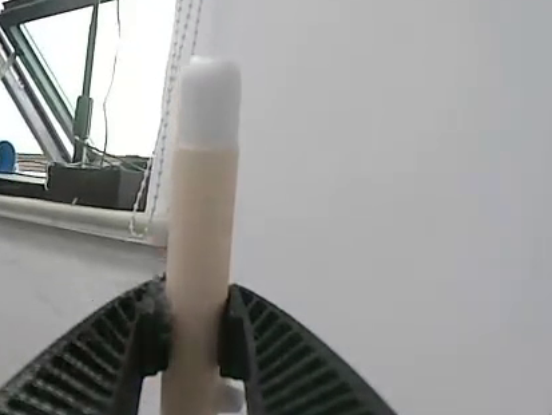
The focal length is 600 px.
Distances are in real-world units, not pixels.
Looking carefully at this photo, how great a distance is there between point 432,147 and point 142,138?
56.5 centimetres

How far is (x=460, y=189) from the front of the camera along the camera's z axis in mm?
490

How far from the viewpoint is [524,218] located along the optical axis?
0.461m

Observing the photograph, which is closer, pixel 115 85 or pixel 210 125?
pixel 210 125

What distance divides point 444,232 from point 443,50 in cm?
15.1

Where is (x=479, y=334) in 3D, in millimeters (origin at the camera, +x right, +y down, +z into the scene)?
(152, 94, 473)

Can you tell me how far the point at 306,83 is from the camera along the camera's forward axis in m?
0.587

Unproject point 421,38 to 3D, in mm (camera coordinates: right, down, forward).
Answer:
(124, -145, 519)

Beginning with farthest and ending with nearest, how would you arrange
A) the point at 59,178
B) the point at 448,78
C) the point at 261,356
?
the point at 59,178, the point at 448,78, the point at 261,356

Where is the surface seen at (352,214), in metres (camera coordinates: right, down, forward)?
(0.068, 0.006, 0.545)

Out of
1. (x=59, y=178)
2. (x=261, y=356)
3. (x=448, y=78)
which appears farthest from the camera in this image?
(x=59, y=178)

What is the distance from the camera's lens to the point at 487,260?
0.474 meters

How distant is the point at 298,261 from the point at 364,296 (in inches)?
2.90

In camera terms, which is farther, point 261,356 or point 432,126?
point 432,126

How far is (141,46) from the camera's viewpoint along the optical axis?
3.211ft

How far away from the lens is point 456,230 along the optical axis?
0.489m

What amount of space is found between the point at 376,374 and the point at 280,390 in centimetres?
44.2

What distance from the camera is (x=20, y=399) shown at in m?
0.087

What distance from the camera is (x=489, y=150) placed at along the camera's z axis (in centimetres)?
47.9

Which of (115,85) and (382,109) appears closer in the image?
(382,109)

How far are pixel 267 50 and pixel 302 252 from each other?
21.4 cm

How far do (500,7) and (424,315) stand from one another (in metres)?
0.250

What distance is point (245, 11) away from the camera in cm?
64.4
